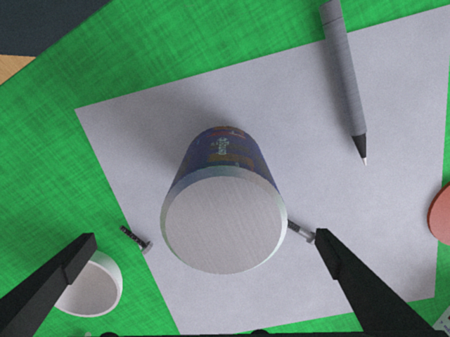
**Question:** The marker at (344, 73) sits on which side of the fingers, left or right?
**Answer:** right

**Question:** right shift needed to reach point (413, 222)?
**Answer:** yes

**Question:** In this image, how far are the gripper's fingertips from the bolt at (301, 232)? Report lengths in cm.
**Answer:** 17.3 centimetres

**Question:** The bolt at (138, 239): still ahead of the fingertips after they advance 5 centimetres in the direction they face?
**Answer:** yes

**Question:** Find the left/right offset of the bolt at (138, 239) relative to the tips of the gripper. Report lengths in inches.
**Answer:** left 3.2 inches

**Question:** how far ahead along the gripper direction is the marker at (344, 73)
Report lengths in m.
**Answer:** 0.116 metres

